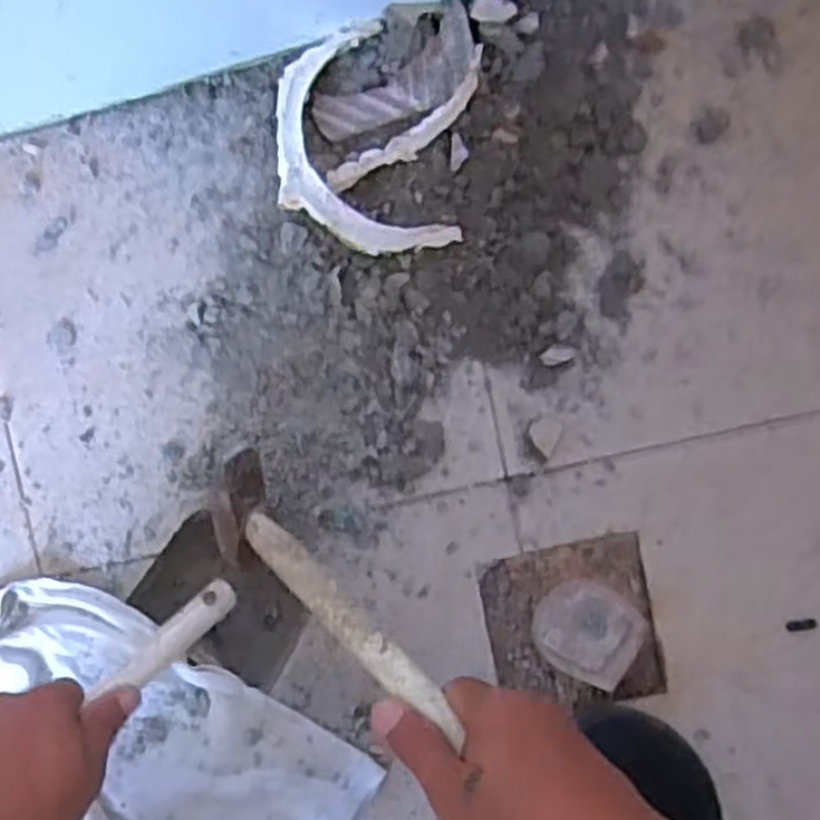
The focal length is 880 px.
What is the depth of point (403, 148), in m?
0.502
